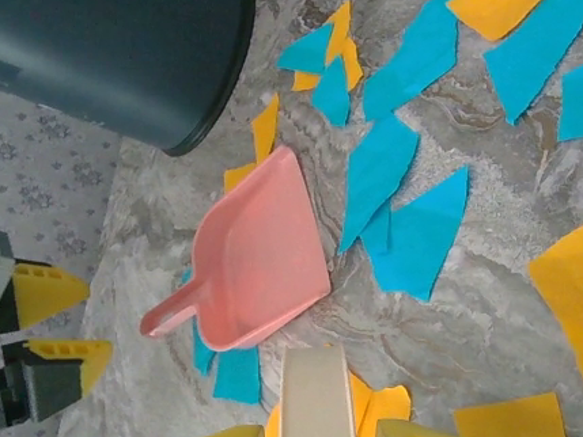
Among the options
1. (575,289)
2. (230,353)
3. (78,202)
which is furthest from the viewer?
(78,202)

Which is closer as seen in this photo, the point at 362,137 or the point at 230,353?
the point at 362,137

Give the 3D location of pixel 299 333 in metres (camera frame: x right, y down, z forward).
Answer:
(0.006, 0.083, 0.379)

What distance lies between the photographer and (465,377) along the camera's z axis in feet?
0.856

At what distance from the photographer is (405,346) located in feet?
0.978

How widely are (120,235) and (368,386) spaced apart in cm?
53.6

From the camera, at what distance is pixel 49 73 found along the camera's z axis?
516mm

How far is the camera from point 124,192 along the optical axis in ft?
2.587

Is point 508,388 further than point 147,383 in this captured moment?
No

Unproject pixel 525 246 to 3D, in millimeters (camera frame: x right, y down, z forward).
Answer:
(114, 14, 254)

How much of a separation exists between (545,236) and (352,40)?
0.781 ft

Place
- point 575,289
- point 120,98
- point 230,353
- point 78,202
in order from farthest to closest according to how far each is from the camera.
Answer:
point 78,202, point 120,98, point 230,353, point 575,289

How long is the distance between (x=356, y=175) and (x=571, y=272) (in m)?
0.170

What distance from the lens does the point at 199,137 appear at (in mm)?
603

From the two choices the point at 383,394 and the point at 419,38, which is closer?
the point at 383,394

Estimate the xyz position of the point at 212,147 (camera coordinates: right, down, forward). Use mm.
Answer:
(-84, -76, 579)

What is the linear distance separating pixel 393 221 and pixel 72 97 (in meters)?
0.376

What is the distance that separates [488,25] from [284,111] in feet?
0.675

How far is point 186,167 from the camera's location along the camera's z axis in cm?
62.2

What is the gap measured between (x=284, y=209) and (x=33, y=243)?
0.539 metres

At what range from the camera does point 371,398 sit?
1.007ft

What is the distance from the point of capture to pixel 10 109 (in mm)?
815

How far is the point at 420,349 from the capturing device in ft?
0.947
